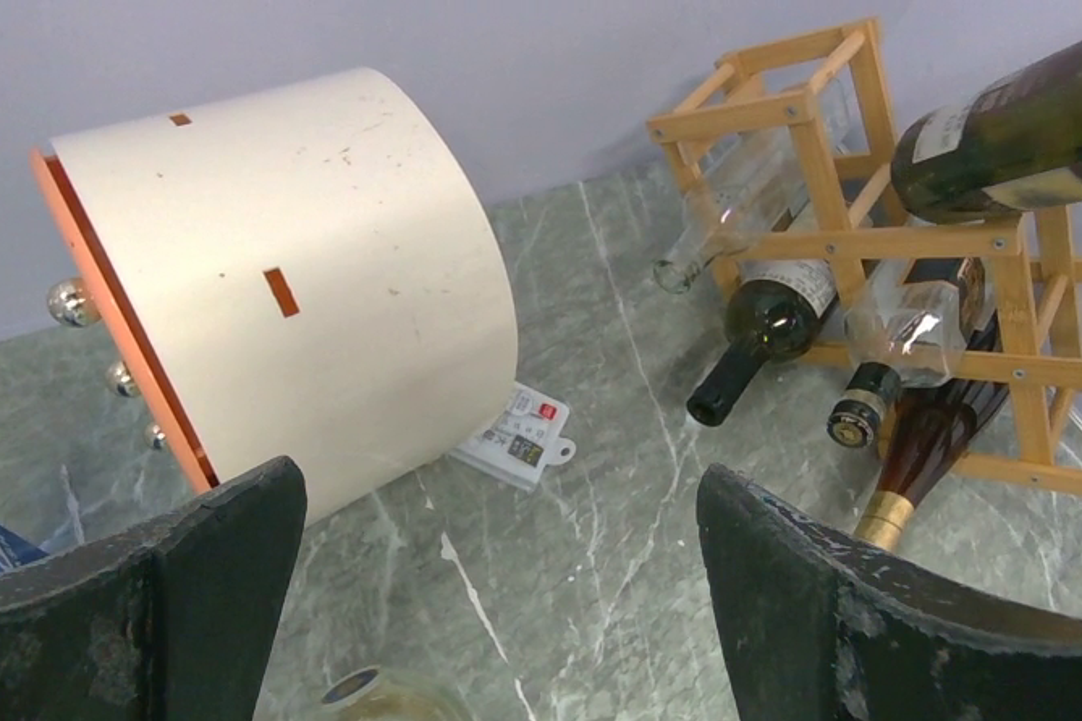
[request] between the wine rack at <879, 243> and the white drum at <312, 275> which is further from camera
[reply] The wine rack is farther.
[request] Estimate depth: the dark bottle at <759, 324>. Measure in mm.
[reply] I'd estimate 535 mm.
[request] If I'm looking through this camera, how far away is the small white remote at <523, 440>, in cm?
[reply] Roughly 55 cm.
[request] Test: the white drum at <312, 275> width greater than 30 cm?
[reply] no
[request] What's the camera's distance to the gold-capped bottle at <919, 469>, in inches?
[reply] Estimated at 20 in.
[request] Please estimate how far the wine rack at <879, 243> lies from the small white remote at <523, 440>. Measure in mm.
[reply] 291 mm
